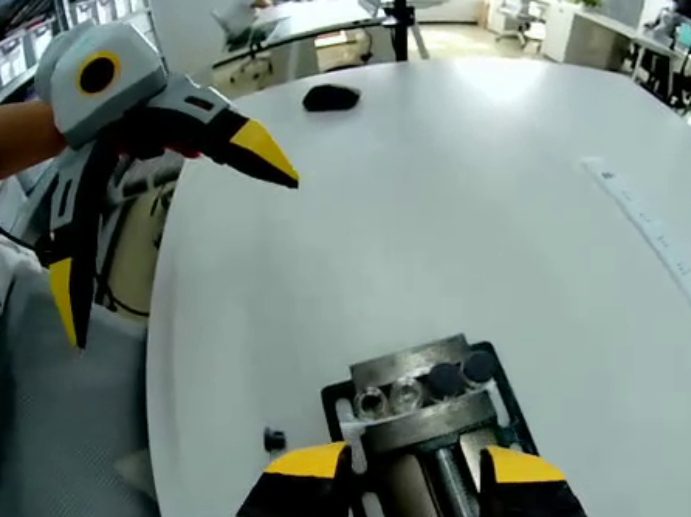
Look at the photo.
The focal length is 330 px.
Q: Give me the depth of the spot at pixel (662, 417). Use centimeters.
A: The spot at pixel (662, 417) sits about 15.6cm away.
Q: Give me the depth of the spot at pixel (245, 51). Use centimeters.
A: The spot at pixel (245, 51) sits about 332.8cm away.
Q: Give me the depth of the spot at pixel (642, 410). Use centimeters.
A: The spot at pixel (642, 410) sits about 16.7cm away.
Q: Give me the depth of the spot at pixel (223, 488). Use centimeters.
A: The spot at pixel (223, 488) sits about 19.6cm away.
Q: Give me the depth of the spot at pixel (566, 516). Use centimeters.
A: The spot at pixel (566, 516) sits about 4.8cm away.
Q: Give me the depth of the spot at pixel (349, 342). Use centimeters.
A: The spot at pixel (349, 342) sits about 25.7cm away.
